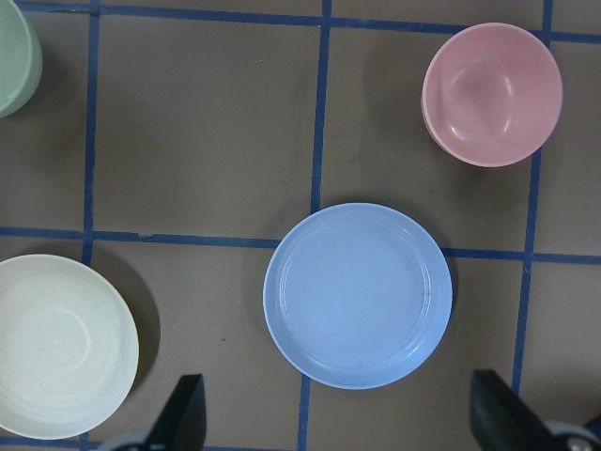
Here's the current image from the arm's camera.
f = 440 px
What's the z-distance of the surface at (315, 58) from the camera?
The depth is 47.0 centimeters.
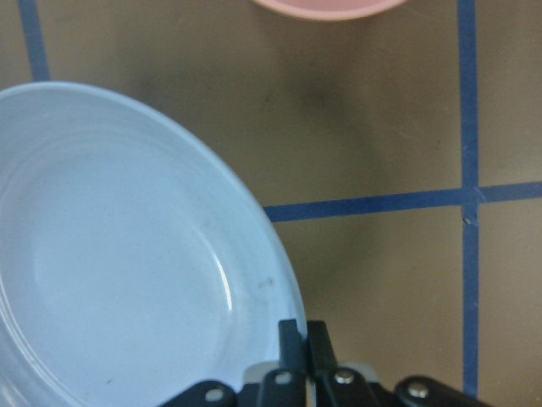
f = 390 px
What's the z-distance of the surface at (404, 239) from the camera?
The depth is 23.7 centimeters.
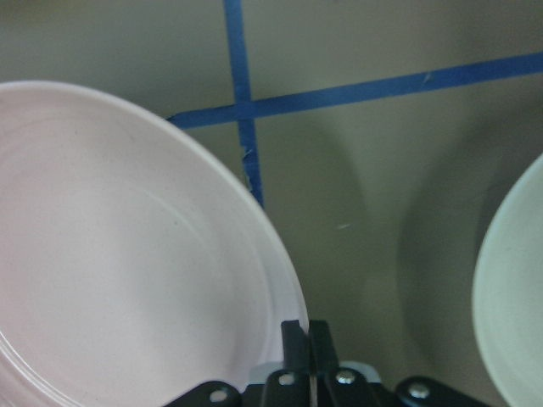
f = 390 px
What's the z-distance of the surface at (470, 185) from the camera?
The depth is 21.4 centimeters.
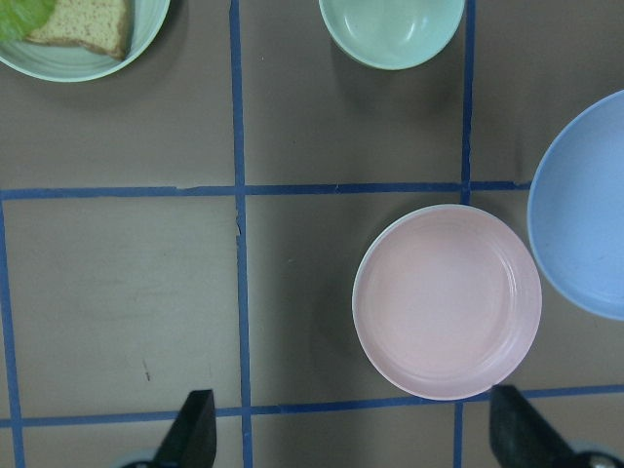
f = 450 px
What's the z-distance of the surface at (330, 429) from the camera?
The depth is 51.1 centimeters.
